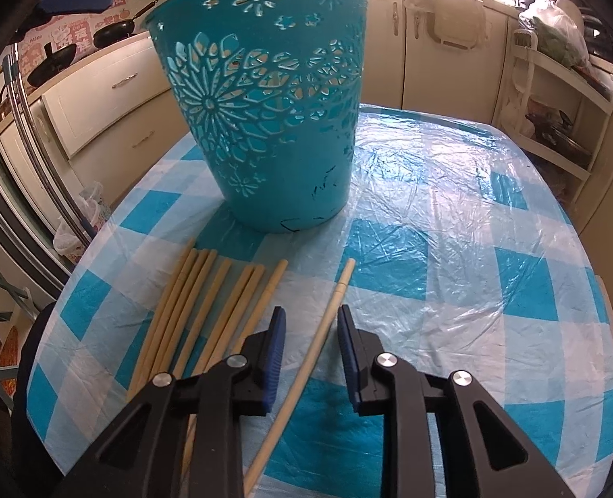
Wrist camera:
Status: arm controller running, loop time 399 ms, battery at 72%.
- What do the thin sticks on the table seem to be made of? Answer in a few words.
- Wood or bamboo
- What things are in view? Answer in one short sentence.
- There is a teal container, some thin sticks, a checked tablecloth, pans, cabinets, a shelf and a gripper.
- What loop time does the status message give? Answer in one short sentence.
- The loop time is 399 ms.
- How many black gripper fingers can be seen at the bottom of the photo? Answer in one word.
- Two
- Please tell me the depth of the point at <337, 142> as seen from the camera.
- 0.129 m
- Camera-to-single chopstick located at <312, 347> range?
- 0.118 m
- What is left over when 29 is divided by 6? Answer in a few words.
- A remainder of 5
